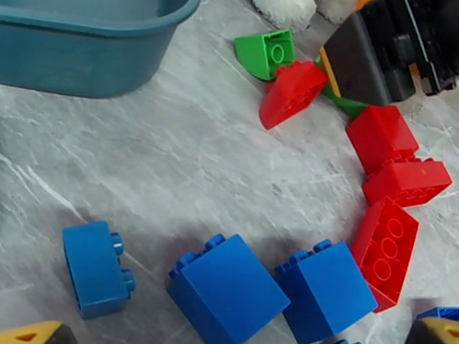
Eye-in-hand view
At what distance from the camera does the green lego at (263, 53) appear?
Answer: 257 millimetres
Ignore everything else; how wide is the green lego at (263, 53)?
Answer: 41 millimetres
